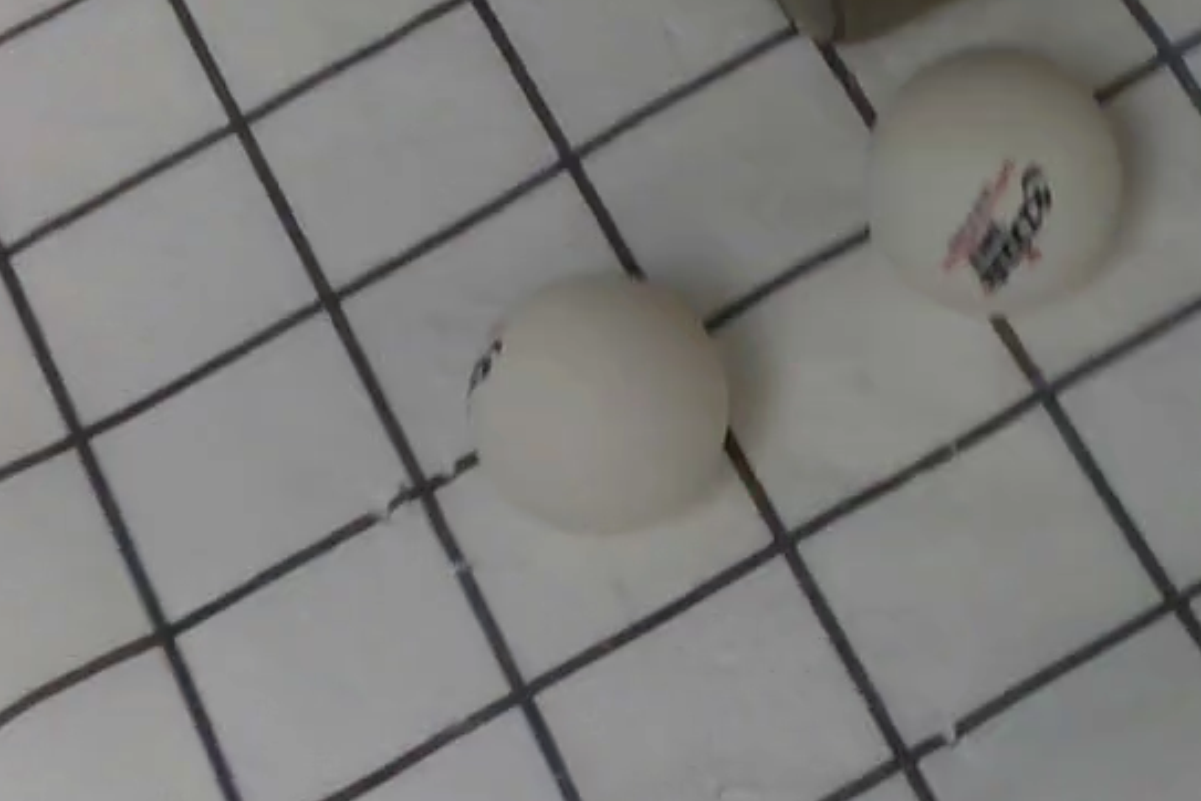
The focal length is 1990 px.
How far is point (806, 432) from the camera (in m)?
0.323
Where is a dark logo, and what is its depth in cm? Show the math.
Pixel: (991, 242)
Edge pixels: (976, 276), (1043, 169)
Size in pixels = sqrt((1043 - 976)**2 + (276 - 169)**2) = 126 px
True size ~ 1.9 cm
Distance from the camera = focal length * true size / size in pixels = 1990 * 1.9 / 126 = 30.0 cm
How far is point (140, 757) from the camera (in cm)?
32.1
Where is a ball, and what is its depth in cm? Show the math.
Pixel: (598, 397)
Edge pixels: (470, 404), (728, 404)
Size in pixels = 728 - 470 = 258 px
True size ~ 3.9 cm
Distance from the camera = focal length * true size / size in pixels = 1990 * 3.9 / 258 = 30.1 cm
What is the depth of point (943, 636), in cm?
30.9
